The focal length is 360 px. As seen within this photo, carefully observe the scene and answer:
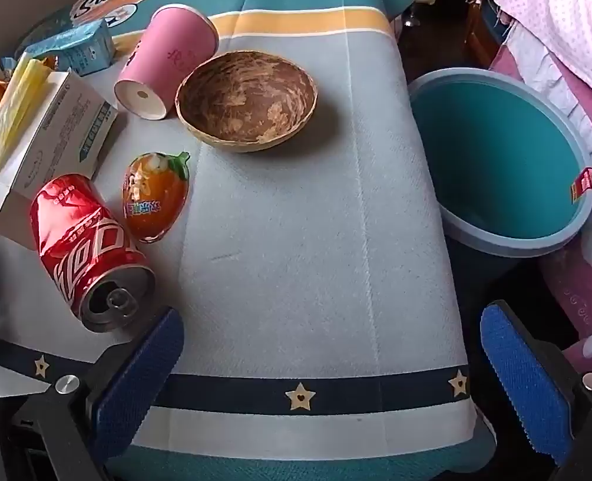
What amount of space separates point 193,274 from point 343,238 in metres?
0.10

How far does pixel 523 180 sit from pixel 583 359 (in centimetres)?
25.6

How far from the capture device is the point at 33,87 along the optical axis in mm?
210

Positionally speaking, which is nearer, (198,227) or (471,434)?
(471,434)

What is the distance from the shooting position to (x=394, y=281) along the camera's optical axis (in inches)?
8.17

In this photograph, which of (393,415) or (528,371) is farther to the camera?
(393,415)

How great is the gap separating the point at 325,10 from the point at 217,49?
128 mm

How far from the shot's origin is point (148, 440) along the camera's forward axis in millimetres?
176

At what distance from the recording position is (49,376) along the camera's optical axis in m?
0.19

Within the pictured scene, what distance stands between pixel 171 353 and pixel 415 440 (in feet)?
0.46

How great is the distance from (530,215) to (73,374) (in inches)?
20.34

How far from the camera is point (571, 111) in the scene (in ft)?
1.29

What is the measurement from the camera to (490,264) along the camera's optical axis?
322 millimetres

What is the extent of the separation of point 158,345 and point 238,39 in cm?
32.0

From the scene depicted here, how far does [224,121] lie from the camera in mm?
268

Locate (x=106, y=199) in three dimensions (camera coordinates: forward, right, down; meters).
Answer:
(0.252, -0.147, -0.028)

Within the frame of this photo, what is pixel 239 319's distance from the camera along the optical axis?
20.6 cm

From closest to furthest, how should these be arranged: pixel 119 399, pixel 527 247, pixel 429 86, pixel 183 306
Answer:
pixel 119 399 → pixel 183 306 → pixel 527 247 → pixel 429 86

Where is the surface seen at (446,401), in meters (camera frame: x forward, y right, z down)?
(0.175, 0.080, 0.091)

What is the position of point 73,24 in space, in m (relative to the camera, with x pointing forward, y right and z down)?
(0.392, -0.343, -0.304)

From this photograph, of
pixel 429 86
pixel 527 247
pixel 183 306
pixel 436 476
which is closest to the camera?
pixel 436 476

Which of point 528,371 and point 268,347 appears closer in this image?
point 528,371

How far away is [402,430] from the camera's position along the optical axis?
0.562ft
